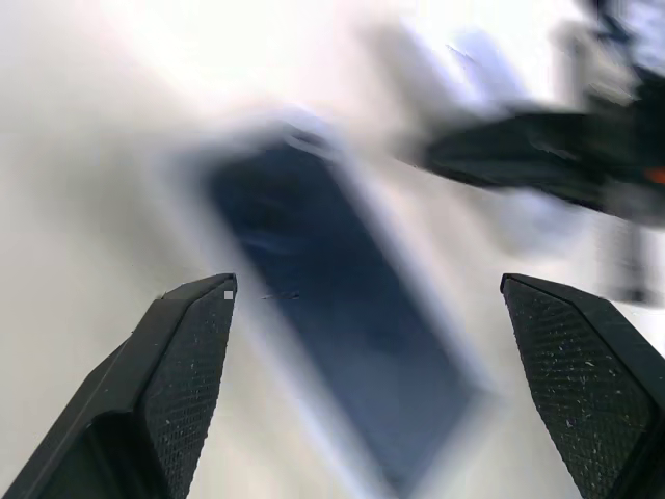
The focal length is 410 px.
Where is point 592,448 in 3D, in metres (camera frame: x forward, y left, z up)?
(0.068, -0.044, -0.033)

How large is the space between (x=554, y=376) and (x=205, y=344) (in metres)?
0.069

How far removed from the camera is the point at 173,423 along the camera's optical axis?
6.6cm

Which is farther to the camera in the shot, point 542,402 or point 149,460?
point 542,402

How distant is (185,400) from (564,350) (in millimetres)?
70

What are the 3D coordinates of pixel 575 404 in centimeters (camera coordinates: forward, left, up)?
(7.3, -4.4, -2.8)

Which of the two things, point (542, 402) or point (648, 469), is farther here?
point (542, 402)

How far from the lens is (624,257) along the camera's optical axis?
14.6 cm

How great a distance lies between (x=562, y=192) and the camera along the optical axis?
0.547 feet

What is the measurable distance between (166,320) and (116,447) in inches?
0.81

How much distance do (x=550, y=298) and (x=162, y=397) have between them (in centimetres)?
7.4

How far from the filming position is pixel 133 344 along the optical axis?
2.58 inches

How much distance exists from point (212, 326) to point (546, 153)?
14.4cm

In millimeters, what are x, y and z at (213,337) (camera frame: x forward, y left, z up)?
(86, 25, -18)

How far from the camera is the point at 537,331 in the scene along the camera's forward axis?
0.088 m

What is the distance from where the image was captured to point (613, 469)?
63 mm

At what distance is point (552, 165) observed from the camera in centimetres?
16.0

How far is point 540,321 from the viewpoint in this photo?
8.6cm

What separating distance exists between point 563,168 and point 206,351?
0.493 feet

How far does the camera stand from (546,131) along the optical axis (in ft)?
0.536

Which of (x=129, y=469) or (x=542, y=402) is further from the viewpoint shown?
(x=542, y=402)
